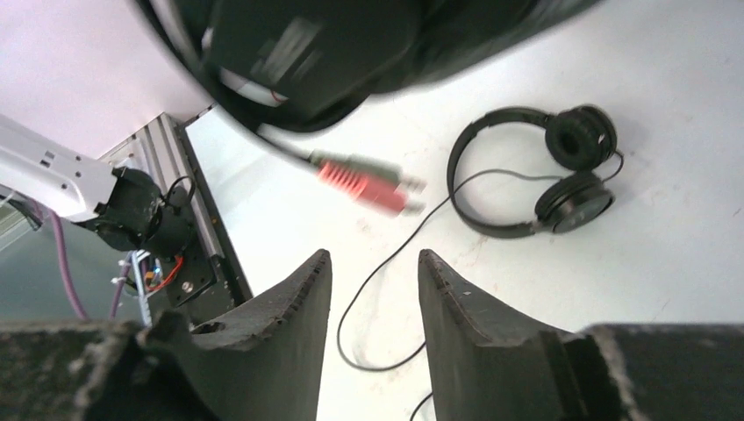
Direction to move the gripper sideways, toward the small black headset: right.
Moving the small black headset over to the red plug requires a horizontal shift in the frame to the left.
the small black headset is the destination; in depth from the camera, the red plug goes farther
